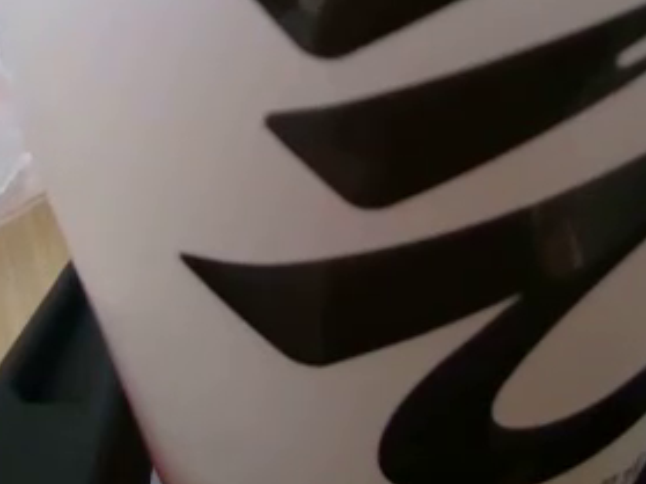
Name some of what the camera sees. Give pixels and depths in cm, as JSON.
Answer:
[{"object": "can", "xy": [457, 135], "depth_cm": 4.8}]

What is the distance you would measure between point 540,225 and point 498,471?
0.089 feet

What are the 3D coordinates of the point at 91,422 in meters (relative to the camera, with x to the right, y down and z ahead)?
(-0.024, 0.019, 0.080)

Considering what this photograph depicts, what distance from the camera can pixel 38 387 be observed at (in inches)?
3.37

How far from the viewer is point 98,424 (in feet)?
0.260

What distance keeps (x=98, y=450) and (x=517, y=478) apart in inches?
1.60

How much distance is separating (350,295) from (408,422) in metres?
0.015

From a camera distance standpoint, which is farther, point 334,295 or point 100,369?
point 100,369

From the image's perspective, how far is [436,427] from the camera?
2.53 inches

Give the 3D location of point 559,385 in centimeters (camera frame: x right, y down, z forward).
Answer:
(1.9, 1.2, 6.3)

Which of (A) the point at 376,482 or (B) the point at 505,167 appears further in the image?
(A) the point at 376,482

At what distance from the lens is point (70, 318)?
94mm

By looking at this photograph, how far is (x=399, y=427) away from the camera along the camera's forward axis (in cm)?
6.4

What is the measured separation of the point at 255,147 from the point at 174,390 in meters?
0.030

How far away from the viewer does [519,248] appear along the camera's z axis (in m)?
0.054

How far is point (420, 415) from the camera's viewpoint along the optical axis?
63 mm

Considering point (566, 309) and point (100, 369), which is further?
point (100, 369)

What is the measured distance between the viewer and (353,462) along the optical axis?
68mm
